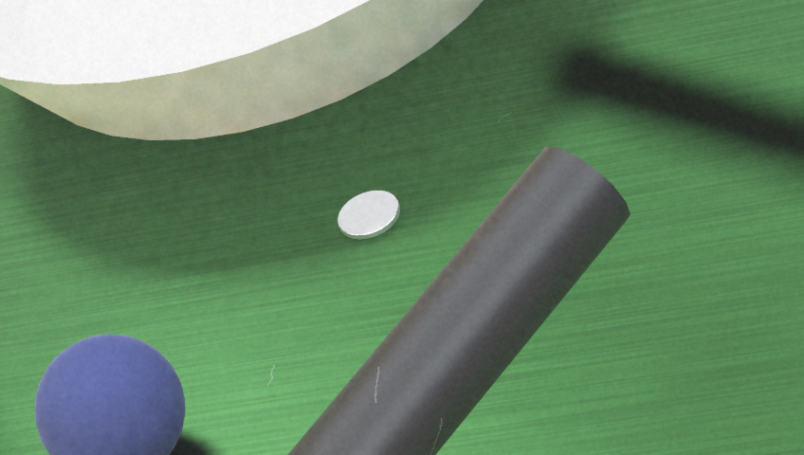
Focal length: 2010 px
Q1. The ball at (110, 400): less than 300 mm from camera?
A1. No

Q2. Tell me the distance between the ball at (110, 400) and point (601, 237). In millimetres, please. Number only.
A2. 176

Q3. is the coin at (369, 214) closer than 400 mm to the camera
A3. No

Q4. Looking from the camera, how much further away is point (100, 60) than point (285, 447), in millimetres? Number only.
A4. 156

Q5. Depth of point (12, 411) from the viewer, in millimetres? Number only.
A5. 578

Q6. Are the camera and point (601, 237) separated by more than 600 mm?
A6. No

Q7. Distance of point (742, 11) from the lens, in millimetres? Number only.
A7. 610

